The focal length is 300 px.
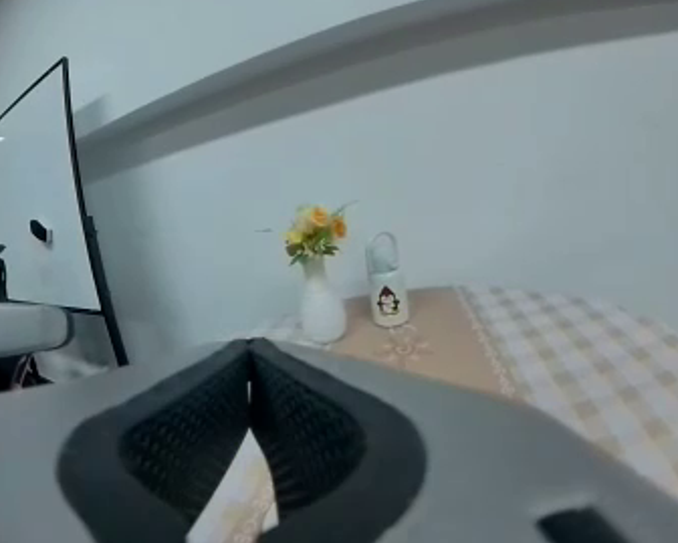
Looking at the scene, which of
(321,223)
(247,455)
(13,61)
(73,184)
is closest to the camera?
(247,455)

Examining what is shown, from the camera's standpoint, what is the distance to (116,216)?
1.044m

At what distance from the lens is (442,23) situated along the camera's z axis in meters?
0.685

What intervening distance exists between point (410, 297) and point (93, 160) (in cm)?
135.8

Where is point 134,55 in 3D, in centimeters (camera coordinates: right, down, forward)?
(-66.1, -71.1, 68.6)

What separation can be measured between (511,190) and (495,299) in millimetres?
290

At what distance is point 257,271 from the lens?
1.013 meters

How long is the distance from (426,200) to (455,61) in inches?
15.45

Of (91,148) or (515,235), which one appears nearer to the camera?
(515,235)

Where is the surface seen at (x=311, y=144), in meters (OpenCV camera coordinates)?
(-0.069, -0.373, 0.852)

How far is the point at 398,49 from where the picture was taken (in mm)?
728

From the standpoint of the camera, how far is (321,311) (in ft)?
2.267

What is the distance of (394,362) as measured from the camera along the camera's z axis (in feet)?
2.005

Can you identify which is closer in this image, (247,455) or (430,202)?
(247,455)

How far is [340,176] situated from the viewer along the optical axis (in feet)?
2.860

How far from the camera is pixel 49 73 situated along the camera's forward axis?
1.910 ft

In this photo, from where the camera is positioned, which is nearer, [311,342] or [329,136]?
[311,342]

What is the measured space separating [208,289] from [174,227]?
272 mm

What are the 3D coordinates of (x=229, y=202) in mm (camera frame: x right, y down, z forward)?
(-363, -223, 952)

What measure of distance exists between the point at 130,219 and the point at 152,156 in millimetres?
294

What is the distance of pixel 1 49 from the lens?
739 mm

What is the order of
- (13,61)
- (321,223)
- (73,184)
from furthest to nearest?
(13,61)
(73,184)
(321,223)

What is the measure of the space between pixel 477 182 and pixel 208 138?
33.15 inches
